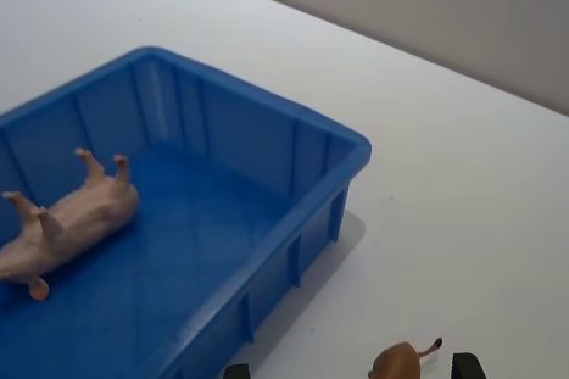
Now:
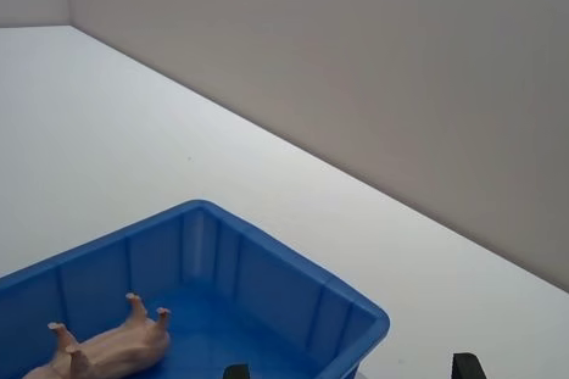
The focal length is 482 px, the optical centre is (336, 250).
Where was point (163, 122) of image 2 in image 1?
out of view
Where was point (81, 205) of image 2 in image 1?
[27, 80]
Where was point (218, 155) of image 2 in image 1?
[171, 12]
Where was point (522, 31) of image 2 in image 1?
out of view
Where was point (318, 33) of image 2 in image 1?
out of view
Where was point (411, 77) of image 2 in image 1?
out of view
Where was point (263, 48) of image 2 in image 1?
out of view
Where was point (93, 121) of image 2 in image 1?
out of view
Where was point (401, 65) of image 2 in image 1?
out of view
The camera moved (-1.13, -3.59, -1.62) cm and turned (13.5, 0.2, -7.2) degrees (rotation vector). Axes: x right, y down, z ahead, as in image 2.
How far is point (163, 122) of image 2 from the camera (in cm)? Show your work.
Same point in image 1: out of view, so can't triangulate
Estimated depth ≈ 61.5 cm
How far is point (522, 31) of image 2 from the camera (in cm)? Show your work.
Same point in image 1: out of view, so can't triangulate
Estimated depth ≈ 44.2 cm
